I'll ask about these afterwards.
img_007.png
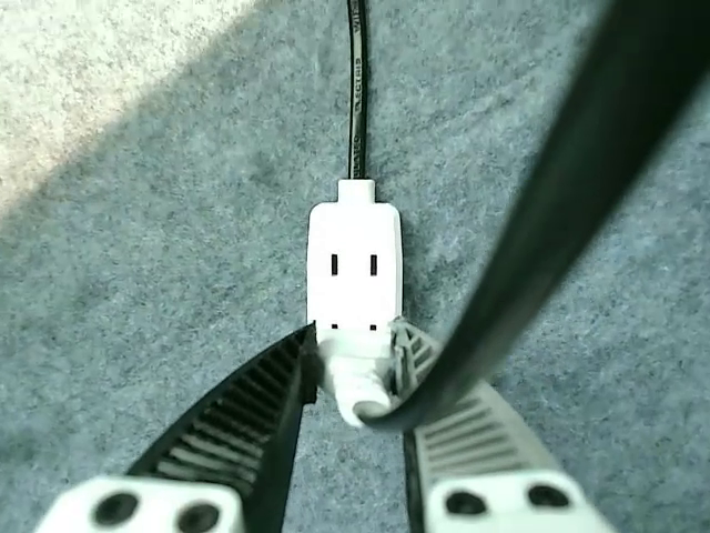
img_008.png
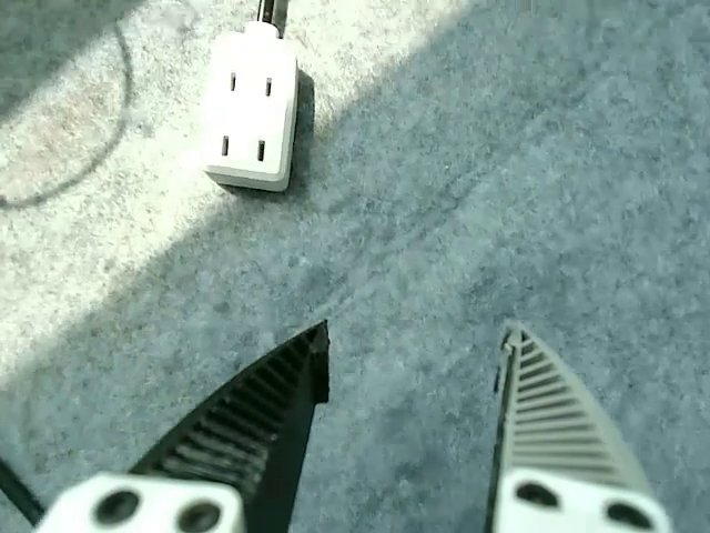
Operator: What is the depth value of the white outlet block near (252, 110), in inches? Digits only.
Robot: 6.7
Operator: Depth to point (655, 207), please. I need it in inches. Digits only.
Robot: 7.5
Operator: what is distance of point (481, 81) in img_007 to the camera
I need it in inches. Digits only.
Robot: 6.1
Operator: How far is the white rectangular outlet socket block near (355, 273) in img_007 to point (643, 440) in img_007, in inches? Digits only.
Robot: 4.8
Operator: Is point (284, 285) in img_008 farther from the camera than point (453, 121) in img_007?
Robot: Yes
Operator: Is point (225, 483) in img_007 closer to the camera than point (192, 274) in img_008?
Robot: Yes
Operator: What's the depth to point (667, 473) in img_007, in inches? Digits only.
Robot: 7.1
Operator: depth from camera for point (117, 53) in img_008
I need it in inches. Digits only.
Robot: 7.5
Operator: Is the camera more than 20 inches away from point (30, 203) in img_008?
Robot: No
